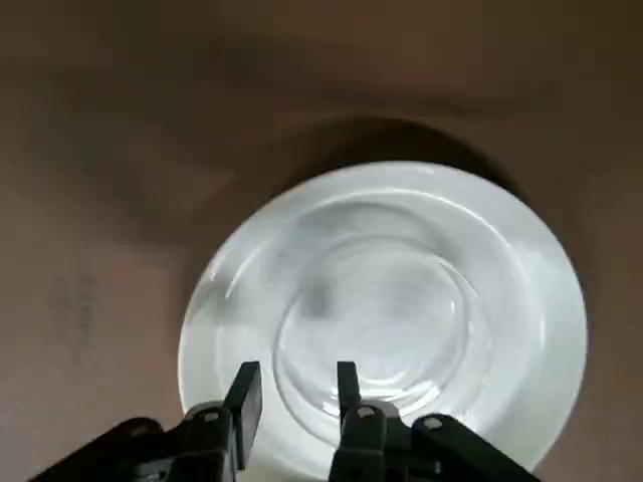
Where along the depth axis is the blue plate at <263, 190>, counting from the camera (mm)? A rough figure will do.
This photo doesn't show any blue plate.
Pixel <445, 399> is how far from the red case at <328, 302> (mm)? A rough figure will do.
I'd need a view that shows the red case, and this one doesn't.
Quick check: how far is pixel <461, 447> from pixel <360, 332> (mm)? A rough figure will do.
Looks like 96 millimeters.
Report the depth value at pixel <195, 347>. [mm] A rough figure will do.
Depth: 167 millimeters.
